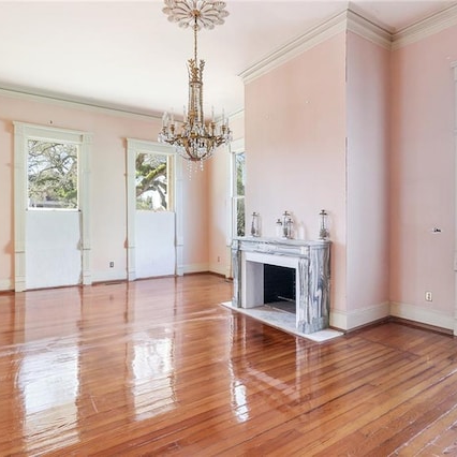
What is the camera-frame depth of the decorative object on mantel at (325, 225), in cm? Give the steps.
Opposite edges: (324, 209), (324, 240)
Physical size across the line of sight ~ 33.9 cm
Size in the image = 240 - 209 = 31 px
Focal length ~ 350 px
Depth = focal length * physical size / size in the image = 350 * 33.9 / 31 = 382.7 cm
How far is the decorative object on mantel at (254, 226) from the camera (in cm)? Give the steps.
Opposite edges: (254, 211), (255, 237)
Physical size across the line of sight ~ 36.0 cm
Size in the image = sqrt((255 - 254)**2 + (237 - 211)**2) = 26 px
Depth = focal length * physical size / size in the image = 350 * 36.0 / 26 = 484.6 cm
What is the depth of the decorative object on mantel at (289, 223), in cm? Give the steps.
Opposite edges: (287, 210), (288, 239)
Physical size across the line of sight ~ 34.9 cm
Size in the image = sqrt((288 - 287)**2 + (239 - 210)**2) = 29 px
Depth = focal length * physical size / size in the image = 350 * 34.9 / 29 = 421.2 cm
